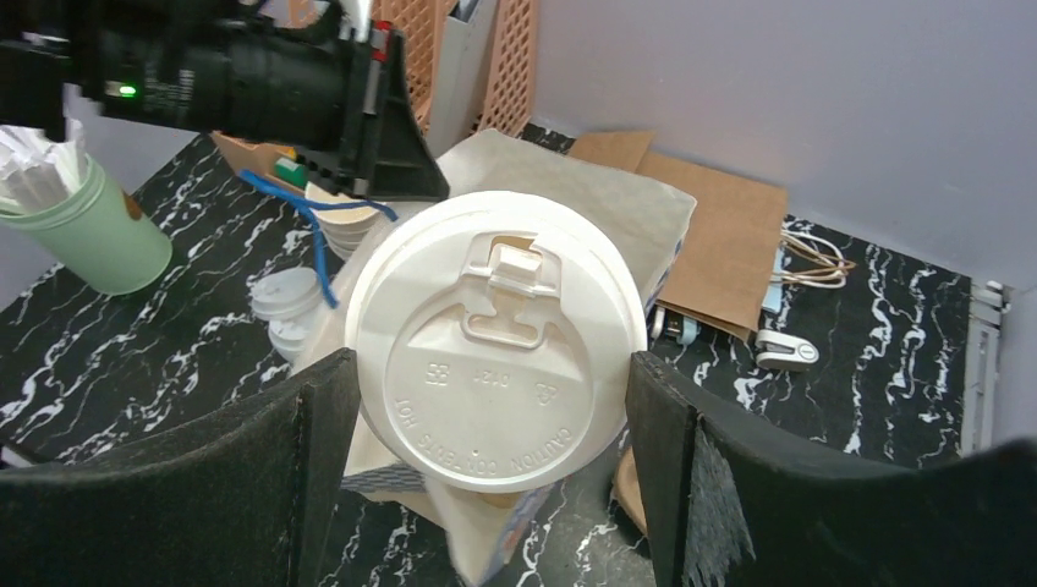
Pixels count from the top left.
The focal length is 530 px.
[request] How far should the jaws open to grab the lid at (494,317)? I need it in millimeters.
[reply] 78 mm
